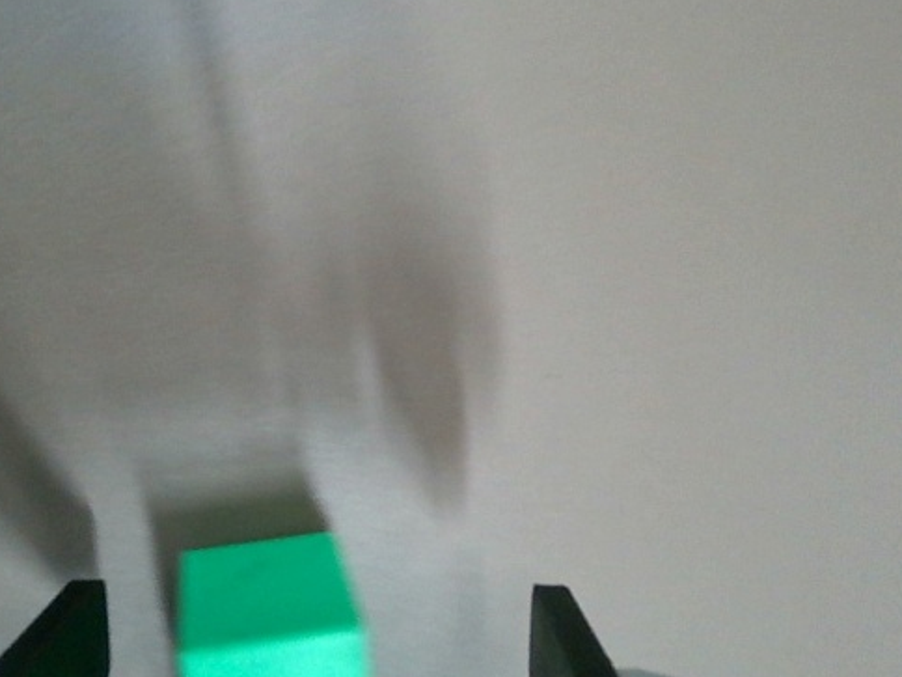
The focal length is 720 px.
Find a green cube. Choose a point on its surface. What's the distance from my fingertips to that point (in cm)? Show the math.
Where the fingertips would meet: pixel (322, 630), depth: about 16.4 cm
Green cube: pixel (273, 633), depth: about 13.6 cm
Forward = object depth - fingertip depth = 13.6 - 16.4 = -2.8 cm
Right of the fingertips: about -0.7 cm
Down from the fingertips: about -1.0 cm
Straight-line distance = sqrt(forward^2 + right^2 + down^2) = sqrt((-2.8)^2 + (-0.7)^2 + (-1.0)^2) = 3.1 cm
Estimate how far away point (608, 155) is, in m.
0.162
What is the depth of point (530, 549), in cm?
18.3
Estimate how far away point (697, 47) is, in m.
0.160
